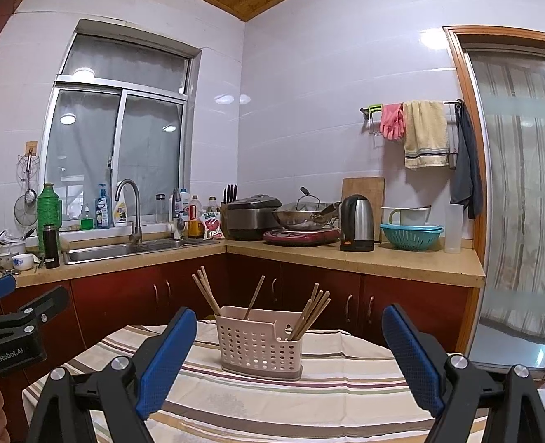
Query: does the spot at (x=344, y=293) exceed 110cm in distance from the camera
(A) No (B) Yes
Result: (A)
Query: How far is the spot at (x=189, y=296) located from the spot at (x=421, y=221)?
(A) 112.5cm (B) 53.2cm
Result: (A)
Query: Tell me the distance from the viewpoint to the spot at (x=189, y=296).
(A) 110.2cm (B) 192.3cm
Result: (A)
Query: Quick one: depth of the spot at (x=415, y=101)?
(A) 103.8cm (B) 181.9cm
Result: (A)
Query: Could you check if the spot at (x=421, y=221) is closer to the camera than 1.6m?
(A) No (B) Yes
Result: (B)
